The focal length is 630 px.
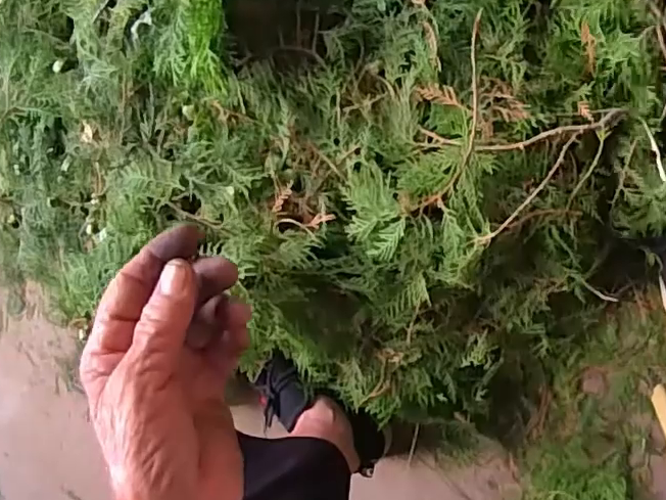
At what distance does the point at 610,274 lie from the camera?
0.61 meters

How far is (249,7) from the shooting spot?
49.8 cm

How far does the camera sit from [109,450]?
0.25 metres

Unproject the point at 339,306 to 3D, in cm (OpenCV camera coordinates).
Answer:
(0.6, 5.3, 60.2)

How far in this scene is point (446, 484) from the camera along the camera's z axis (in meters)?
0.71

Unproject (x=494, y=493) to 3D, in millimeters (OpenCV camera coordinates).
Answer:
(181, 293, 699)

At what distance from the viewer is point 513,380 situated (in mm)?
664

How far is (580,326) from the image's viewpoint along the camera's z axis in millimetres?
633

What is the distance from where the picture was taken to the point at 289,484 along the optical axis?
461mm

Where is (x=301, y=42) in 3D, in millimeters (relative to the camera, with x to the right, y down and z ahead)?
(-34, -167, 503)

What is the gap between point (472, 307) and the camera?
1.981 feet

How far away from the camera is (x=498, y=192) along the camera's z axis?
0.48m
